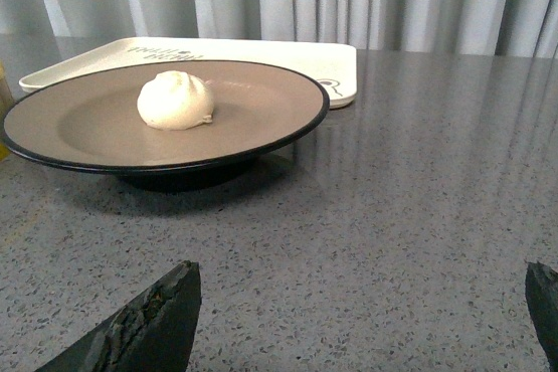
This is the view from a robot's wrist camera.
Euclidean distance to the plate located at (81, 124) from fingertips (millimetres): 270
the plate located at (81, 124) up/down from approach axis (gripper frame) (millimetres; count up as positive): -37
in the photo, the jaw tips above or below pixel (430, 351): above
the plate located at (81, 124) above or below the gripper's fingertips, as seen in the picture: above
